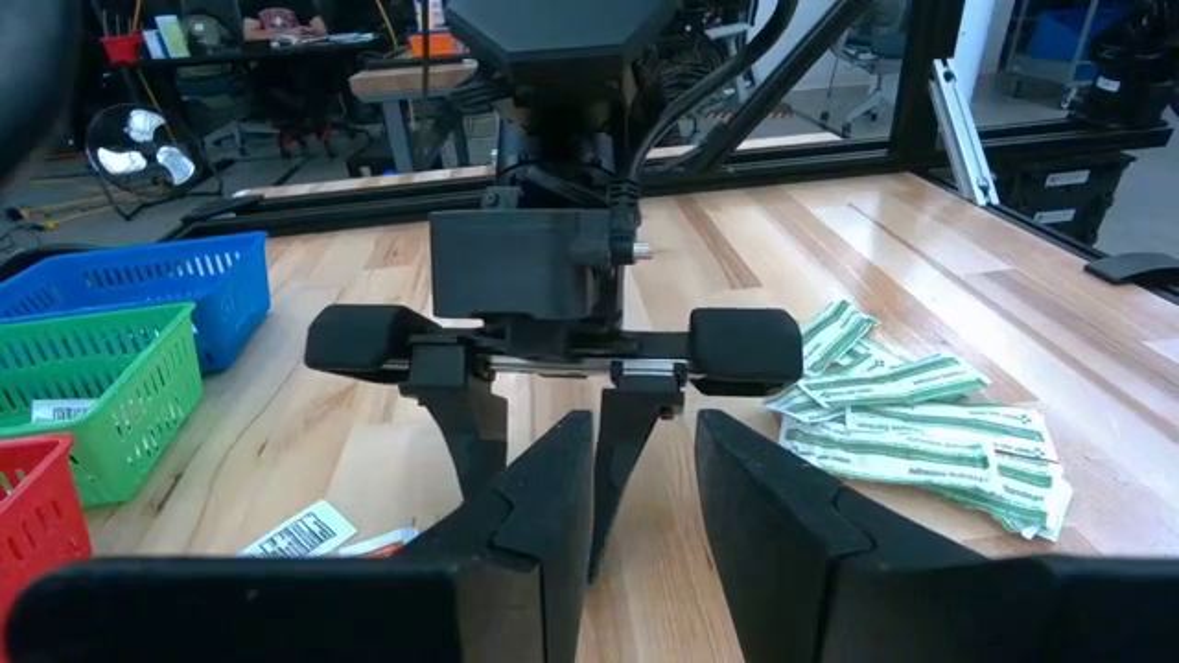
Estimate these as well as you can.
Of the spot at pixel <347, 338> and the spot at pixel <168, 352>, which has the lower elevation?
The spot at pixel <168, 352>
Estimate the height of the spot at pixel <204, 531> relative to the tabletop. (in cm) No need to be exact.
0 cm
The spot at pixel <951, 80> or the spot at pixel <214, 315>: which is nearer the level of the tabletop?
The spot at pixel <214, 315>
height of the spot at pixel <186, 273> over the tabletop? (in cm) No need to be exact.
3 cm
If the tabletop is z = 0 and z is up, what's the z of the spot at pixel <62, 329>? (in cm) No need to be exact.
5 cm
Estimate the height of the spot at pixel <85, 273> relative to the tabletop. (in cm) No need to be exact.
4 cm
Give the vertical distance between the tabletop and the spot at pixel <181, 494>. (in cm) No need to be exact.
0 cm
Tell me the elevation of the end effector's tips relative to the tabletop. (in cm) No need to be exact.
12 cm
